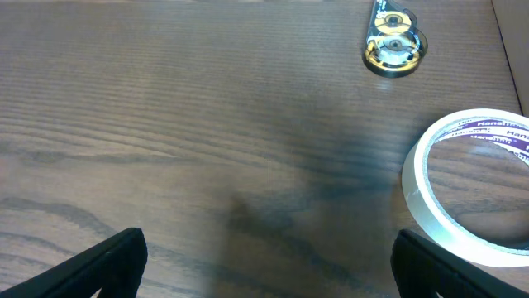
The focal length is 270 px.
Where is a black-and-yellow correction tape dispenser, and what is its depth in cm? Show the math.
Pixel: (395, 40)
Endpoints: (367, 34), (426, 47)
Apparent size = √((426 − 367)² + (47 − 34)²) = 60 px
Actual size ≈ 4.7 cm
Distance = focal length × actual size / apparent size = 270 × 4.7 / 60 = 21.1 cm
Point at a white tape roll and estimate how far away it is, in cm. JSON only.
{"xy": [498, 127], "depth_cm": 16.8}
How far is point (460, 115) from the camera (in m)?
0.165
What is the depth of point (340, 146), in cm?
19.4
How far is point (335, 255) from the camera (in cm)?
16.4
